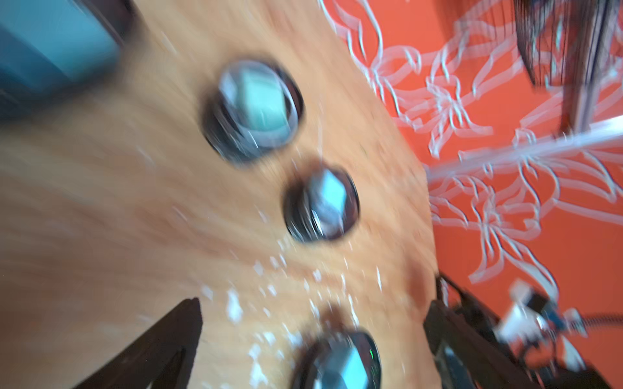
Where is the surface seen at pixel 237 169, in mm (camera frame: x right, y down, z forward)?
(-71, -17, 201)

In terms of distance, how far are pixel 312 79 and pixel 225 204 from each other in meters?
0.24

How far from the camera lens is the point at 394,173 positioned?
1.719ft

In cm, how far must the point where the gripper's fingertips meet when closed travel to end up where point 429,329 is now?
4.8

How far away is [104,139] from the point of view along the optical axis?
135mm

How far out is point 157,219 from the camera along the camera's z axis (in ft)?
0.48

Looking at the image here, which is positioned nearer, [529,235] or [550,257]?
[550,257]

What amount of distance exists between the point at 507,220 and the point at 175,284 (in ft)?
2.74

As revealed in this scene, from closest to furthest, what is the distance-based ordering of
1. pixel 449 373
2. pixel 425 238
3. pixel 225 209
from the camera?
pixel 449 373
pixel 225 209
pixel 425 238

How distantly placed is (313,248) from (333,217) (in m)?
0.04

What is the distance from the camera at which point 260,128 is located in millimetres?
191

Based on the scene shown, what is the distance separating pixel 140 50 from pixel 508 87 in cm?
72.5

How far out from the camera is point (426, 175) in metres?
0.78

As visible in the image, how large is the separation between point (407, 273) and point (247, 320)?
374mm

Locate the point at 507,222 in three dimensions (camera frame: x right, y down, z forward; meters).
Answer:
(0.571, 0.097, 0.646)

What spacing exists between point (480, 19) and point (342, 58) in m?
0.28

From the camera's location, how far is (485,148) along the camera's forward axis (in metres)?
0.71

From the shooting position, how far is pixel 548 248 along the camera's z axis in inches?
22.48

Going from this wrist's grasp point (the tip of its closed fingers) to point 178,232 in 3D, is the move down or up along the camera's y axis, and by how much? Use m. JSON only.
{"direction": "up", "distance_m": 0.021}

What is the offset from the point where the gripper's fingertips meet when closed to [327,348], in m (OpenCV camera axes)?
(0.012, 0.099, 0.122)

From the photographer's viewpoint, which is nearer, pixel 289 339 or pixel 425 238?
pixel 289 339

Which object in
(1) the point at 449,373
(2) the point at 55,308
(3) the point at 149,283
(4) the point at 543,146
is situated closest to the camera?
(1) the point at 449,373

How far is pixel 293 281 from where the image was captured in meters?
0.22

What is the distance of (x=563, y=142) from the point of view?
0.62m

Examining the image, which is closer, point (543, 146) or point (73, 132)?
point (73, 132)

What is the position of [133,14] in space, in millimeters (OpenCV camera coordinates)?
(-111, -99, 133)

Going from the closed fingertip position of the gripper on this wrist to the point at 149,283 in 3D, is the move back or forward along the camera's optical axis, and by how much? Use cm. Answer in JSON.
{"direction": "forward", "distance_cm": 4.0}
